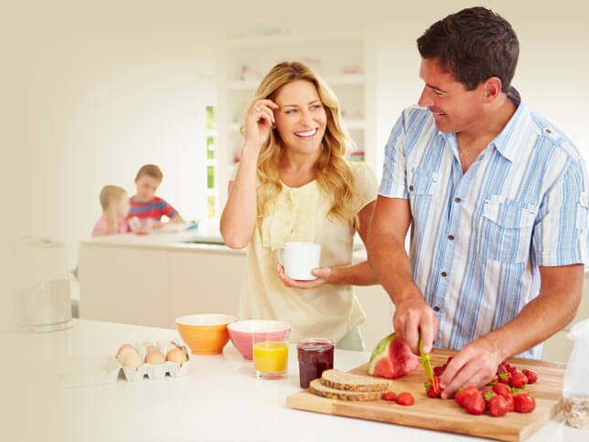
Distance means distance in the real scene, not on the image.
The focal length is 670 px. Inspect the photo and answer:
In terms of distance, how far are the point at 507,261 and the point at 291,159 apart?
0.75m

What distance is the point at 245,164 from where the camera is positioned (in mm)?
1930

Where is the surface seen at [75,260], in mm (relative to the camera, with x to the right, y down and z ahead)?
(-1251, 223, 3831)

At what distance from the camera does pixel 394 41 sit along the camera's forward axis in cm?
405

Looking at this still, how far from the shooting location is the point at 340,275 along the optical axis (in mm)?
1850

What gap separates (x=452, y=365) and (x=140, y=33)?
3.95m

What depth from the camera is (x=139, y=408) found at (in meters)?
1.29

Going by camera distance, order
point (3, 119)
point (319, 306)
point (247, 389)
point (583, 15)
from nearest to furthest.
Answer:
point (3, 119)
point (247, 389)
point (319, 306)
point (583, 15)

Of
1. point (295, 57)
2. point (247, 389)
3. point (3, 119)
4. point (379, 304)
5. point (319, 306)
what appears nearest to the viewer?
point (3, 119)

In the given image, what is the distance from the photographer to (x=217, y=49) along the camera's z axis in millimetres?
4496

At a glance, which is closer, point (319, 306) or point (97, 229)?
point (319, 306)

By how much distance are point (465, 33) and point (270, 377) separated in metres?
0.87

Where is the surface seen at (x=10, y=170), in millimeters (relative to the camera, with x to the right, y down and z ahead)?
(-207, -37, 491)

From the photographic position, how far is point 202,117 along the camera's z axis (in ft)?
15.4

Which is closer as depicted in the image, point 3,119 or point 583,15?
point 3,119

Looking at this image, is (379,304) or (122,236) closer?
(379,304)

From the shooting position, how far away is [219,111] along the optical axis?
4543 mm

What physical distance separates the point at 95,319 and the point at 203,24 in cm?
209

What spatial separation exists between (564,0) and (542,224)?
2570 mm

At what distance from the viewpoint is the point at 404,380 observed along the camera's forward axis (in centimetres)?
135

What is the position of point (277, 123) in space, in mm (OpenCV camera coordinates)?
(-51, -291, 2012)

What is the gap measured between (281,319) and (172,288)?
1.68 m

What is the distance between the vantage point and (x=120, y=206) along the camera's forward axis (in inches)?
155
